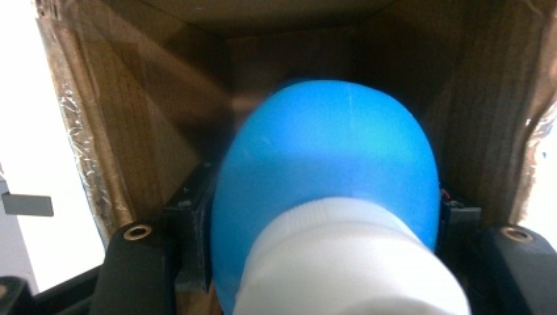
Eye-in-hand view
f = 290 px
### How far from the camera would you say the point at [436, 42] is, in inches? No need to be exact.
3 inches

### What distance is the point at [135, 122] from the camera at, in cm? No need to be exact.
8 centimeters

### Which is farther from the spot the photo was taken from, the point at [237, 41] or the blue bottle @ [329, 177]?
the point at [237, 41]

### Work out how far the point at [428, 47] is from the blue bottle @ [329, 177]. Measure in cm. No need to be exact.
6 centimeters

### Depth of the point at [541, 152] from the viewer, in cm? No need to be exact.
6 centimeters

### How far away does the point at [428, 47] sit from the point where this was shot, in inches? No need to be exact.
3 inches

